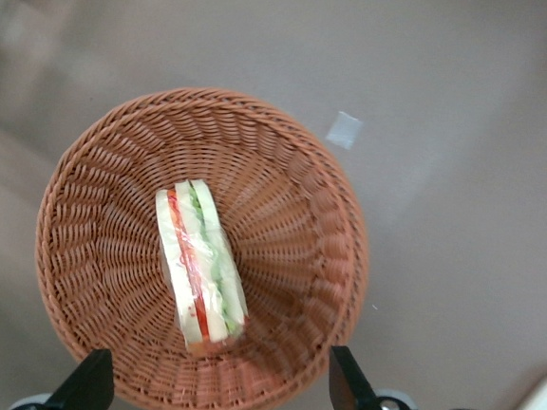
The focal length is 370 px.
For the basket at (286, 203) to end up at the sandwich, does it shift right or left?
left

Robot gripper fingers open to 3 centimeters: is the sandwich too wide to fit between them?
yes

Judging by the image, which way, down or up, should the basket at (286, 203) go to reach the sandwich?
down

